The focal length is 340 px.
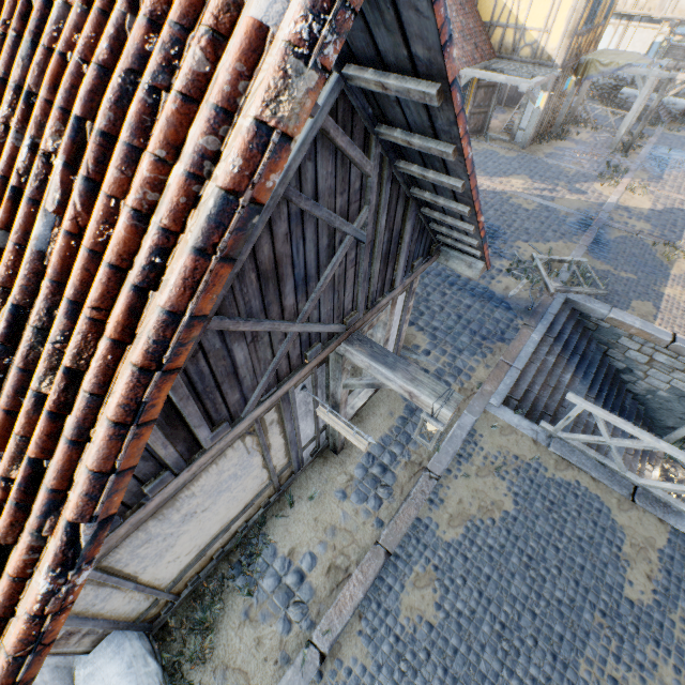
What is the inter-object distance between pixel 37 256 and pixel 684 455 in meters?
7.36

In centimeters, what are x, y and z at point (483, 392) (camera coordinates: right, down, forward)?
(281, 99, 684)

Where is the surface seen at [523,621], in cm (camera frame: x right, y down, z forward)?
(240, 370, 454)

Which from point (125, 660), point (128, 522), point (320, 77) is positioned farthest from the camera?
point (125, 660)

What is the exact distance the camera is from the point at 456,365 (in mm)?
7348

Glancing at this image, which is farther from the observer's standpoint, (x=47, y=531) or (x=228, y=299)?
(x=228, y=299)

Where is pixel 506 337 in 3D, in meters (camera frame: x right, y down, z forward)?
(3.81, -0.11, 7.93)

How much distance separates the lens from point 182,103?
45.8 inches

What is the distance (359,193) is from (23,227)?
202cm

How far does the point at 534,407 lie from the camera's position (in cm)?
735

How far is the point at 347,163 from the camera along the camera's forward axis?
236cm

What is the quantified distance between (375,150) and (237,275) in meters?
1.36

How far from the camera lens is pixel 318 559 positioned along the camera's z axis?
4.93 meters

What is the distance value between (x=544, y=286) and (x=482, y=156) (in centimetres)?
895

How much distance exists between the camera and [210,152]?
1.11 m

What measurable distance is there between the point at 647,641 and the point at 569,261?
8.58 m

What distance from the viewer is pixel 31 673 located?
4.70 feet

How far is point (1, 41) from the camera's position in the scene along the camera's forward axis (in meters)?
1.84

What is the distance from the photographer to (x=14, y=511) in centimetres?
142

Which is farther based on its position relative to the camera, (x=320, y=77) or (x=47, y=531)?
(x=47, y=531)

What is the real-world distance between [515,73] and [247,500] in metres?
19.1

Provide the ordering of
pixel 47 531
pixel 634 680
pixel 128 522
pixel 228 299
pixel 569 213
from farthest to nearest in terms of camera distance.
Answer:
pixel 569 213 > pixel 634 680 > pixel 128 522 > pixel 228 299 > pixel 47 531

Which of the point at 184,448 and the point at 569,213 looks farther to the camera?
the point at 569,213
